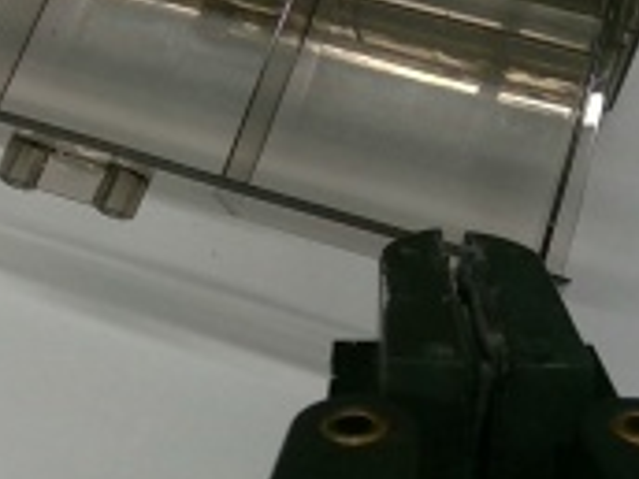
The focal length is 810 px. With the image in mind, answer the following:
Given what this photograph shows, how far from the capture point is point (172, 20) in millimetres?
257

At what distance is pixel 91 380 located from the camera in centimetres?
22.3

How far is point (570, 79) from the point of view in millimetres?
231

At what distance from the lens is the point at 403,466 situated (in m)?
0.067

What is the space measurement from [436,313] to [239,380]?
0.139 m

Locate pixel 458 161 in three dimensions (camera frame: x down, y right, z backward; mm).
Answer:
(-22, 40, -230)

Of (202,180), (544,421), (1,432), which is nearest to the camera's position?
(544,421)

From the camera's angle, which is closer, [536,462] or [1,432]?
[536,462]

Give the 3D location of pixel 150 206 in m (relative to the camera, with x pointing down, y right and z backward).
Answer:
(-0.010, -0.048, -0.238)

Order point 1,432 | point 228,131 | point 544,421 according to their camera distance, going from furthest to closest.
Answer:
1. point 228,131
2. point 1,432
3. point 544,421

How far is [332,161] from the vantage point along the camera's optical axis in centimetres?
23.5

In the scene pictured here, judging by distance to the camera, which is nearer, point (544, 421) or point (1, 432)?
point (544, 421)

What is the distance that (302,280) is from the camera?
8.84 inches

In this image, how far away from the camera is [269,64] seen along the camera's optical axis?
24.8cm

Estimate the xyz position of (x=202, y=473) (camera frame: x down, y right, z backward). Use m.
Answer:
(0.060, -0.030, -0.211)

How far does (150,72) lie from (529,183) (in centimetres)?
11.9

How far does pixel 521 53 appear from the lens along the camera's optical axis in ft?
0.769

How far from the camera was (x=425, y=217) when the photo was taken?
0.739 feet

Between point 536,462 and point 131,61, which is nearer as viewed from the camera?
point 536,462

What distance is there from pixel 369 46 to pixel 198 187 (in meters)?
0.092

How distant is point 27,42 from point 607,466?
0.789 feet

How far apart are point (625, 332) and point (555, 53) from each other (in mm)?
83

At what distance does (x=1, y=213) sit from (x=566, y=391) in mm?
205
